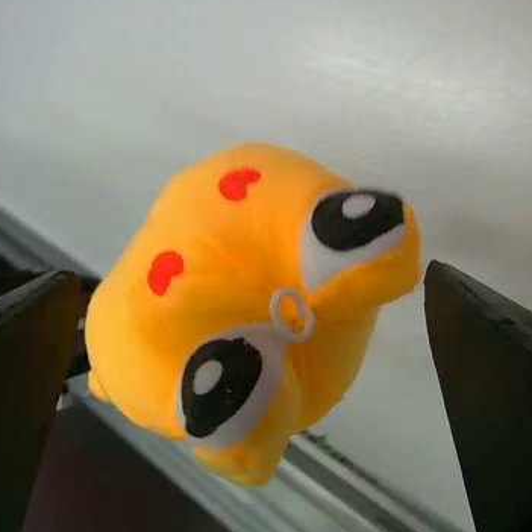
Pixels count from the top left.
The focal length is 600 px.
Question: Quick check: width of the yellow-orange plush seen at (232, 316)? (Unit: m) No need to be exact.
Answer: Approx. 0.08 metres

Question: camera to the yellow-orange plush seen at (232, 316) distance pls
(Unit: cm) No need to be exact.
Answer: Approx. 17 centimetres

